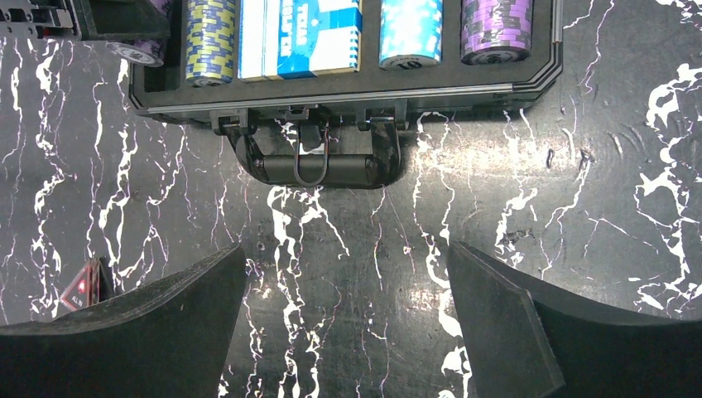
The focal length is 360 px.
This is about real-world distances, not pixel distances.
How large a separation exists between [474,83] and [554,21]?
0.053m

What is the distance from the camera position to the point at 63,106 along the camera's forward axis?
41.0 centimetres

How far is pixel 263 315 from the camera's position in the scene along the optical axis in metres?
0.324

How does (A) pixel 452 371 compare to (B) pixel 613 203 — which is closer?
(B) pixel 613 203

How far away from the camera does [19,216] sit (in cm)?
43.4

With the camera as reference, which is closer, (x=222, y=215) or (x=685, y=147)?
(x=685, y=147)

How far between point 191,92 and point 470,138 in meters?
0.221

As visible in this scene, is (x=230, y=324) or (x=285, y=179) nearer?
(x=230, y=324)

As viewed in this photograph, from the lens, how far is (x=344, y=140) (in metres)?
0.299

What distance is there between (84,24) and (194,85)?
3.28 inches

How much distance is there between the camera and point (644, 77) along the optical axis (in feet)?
0.766

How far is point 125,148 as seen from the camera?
0.379 meters

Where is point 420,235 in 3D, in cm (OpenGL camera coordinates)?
(5.4, -2.6, -27.9)

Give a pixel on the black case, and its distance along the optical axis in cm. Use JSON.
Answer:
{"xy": [348, 93], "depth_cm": 24.2}

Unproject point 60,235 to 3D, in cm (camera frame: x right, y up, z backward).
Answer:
(-33.8, -3.7, -41.1)

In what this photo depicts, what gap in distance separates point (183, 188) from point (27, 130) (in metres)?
0.249

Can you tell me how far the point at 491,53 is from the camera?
0.208m

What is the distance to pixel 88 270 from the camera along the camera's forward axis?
384mm
